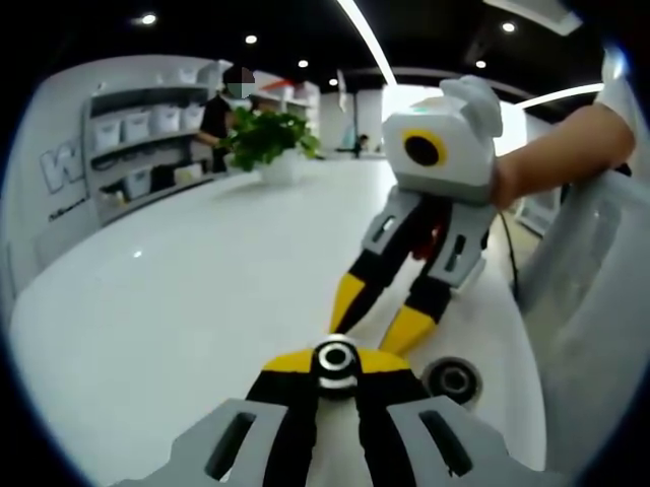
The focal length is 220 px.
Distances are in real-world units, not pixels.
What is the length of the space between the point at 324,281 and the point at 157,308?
19.2 centimetres

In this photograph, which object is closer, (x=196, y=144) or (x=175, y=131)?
(x=175, y=131)

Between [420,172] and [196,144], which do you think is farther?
[196,144]

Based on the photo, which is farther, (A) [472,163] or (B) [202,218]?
(B) [202,218]

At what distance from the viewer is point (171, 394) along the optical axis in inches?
3.78

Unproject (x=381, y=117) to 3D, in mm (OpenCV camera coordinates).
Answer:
(1178, -3102, 4275)

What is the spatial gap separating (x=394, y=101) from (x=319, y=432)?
5.506m

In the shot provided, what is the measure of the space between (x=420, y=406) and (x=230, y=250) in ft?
0.993

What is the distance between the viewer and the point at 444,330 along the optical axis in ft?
0.504

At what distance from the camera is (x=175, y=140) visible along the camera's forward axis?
65.38 inches

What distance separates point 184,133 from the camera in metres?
1.494

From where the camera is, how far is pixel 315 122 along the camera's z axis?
4.072m

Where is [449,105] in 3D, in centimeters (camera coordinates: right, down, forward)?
(7.1, -8.7, 9.4)

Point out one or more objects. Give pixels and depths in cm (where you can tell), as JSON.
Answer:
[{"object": "person", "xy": [218, 113]}, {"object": "wheel", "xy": [335, 357], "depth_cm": 11.8}]

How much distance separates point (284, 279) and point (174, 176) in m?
2.304

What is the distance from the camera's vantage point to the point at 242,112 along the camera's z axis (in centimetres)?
60.8

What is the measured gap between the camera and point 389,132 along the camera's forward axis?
0.120 meters

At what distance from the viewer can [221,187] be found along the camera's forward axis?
838mm
